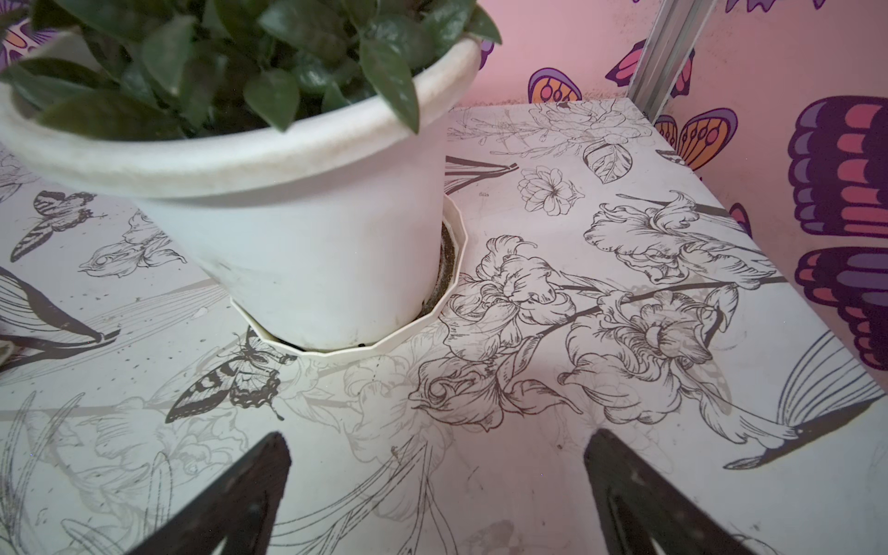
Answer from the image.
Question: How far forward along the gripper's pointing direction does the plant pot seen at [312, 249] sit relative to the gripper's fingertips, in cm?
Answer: 4.3 cm.

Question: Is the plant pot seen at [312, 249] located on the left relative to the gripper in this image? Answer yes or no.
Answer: Yes.

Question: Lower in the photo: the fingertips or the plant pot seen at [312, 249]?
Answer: The fingertips.

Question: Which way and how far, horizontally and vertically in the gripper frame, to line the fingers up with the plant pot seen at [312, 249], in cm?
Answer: 4.7 cm left and 4.3 cm up.

